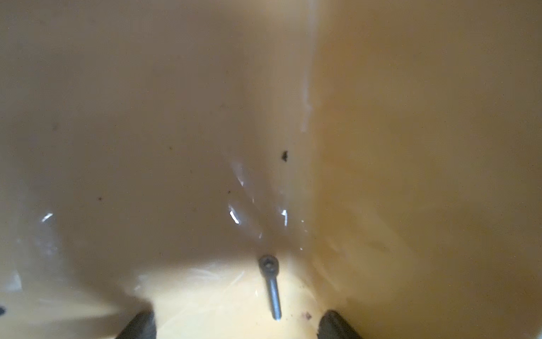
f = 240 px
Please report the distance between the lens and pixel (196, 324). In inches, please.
3.9 inches.

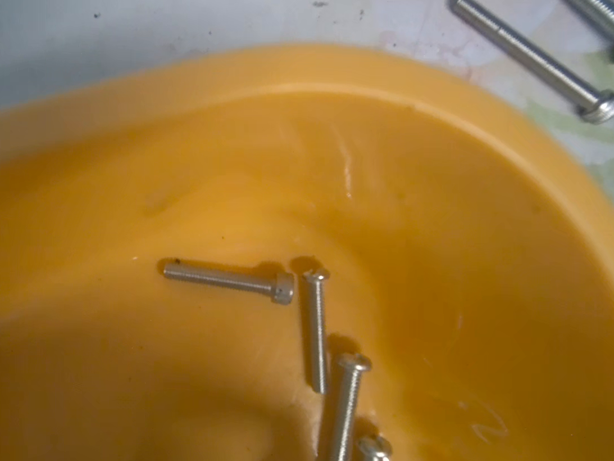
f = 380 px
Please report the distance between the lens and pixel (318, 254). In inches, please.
4.3 inches.

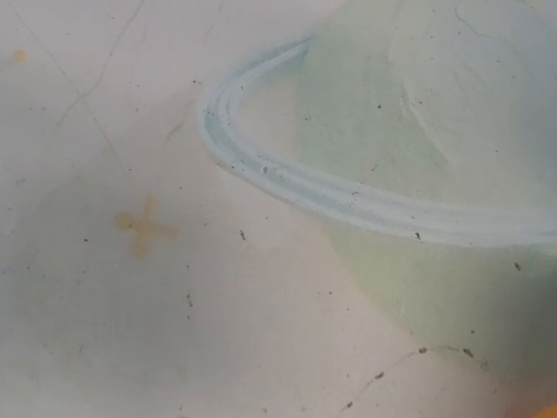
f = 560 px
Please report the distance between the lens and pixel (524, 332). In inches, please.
10.1 inches.

